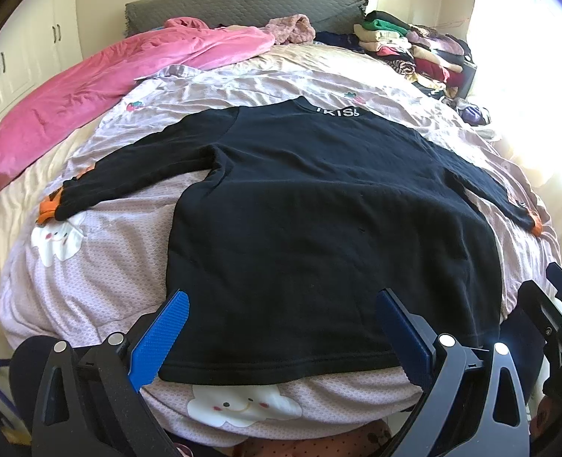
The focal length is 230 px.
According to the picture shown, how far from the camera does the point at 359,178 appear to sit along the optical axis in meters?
0.28

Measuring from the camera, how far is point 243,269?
0.630ft

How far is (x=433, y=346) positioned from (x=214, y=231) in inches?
7.25

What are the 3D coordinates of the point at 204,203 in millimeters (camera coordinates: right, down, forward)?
(-72, -23, 208)

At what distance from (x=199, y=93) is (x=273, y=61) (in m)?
0.54

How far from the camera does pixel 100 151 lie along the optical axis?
0.31m

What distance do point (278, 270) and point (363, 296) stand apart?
80 millimetres

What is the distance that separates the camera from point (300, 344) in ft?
0.54

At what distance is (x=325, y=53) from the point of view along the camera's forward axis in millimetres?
1058

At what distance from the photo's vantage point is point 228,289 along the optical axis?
18.2 centimetres

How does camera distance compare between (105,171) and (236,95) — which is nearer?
(105,171)

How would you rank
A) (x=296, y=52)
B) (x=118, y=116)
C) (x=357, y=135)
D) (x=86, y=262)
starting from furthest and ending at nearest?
(x=296, y=52) → (x=118, y=116) → (x=357, y=135) → (x=86, y=262)

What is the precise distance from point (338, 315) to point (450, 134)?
0.56 meters

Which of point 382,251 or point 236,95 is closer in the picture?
point 382,251

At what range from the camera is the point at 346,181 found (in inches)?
10.73

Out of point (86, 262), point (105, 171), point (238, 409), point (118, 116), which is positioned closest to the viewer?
point (238, 409)

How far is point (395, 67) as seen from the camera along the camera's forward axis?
3.977ft

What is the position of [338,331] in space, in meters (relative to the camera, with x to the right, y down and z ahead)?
(0.048, 0.086, 0.174)

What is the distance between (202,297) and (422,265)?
0.725 ft

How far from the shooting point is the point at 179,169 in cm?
27.4

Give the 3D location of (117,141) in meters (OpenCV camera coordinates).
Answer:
(-0.313, -0.166, 0.333)

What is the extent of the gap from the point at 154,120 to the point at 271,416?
0.51 meters

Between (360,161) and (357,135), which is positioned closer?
(360,161)
